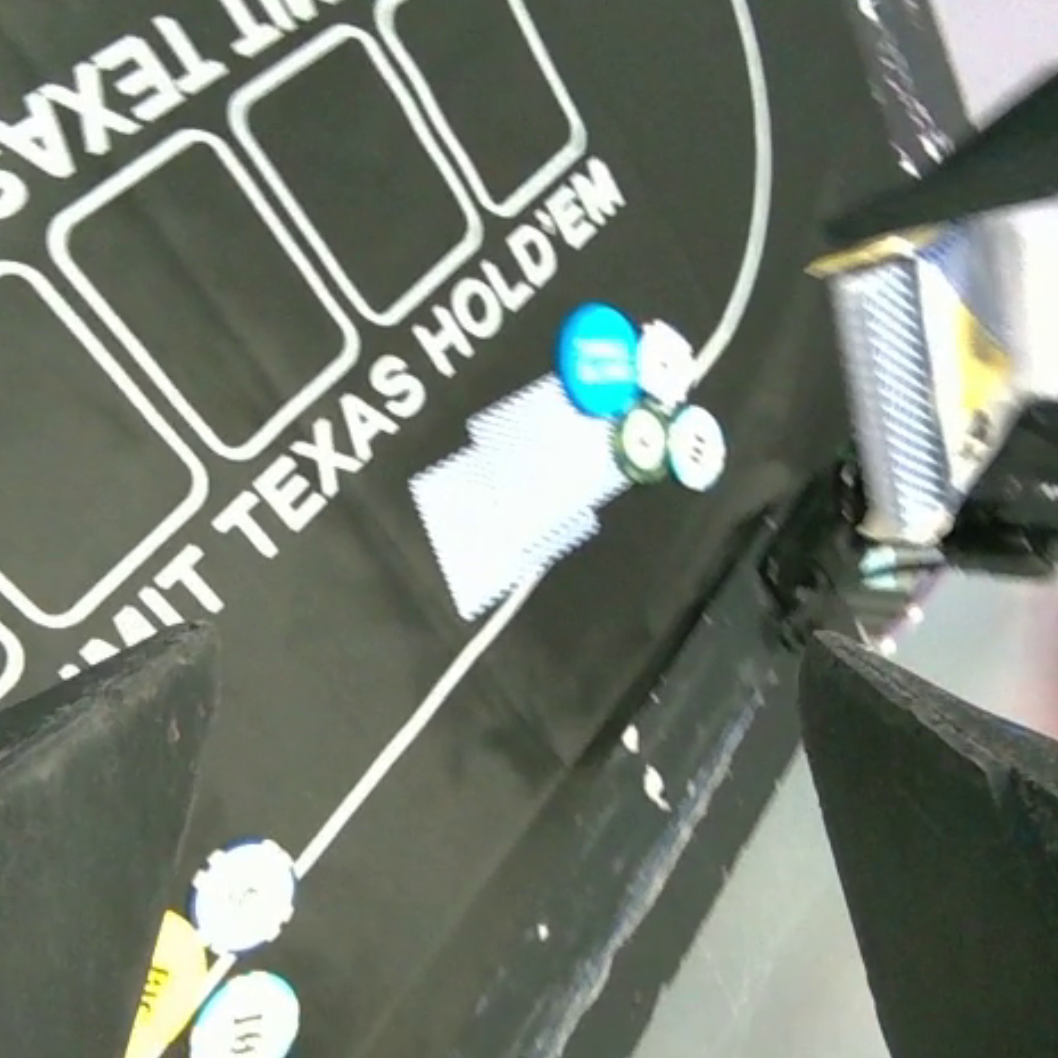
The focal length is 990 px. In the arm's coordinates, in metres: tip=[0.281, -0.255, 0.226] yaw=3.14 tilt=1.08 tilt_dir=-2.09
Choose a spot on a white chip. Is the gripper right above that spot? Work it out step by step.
White chip: pixel (244, 881)
Where the gripper would land: (59, 581)
Error right in the image ≈ 0.062 m
Error up in the image ≈ -0.108 m
Image right, in the arm's axes = (cos(yaw), sin(yaw)) = (cos(3.14), sin(3.14)) = (-1.000, 0.002)
Image up, in the arm's axes = (-sin(yaw), cos(yaw)) = (-0.002, -1.000)
Move = error right · image right + error up · image up = 0.062 · (-1.000, 0.002) + (-0.108) · (-0.002, -1.000) = (-0.062, 0.108) m
New position = tip + move = (0.281, -0.255) + (-0.062, 0.108) = (0.219, -0.147) m
Length of the move = √((-0.062)² + 0.108²) = 0.125 m
Lined up (within 0.02 m)? 0.125 ≥ 0.02, so no
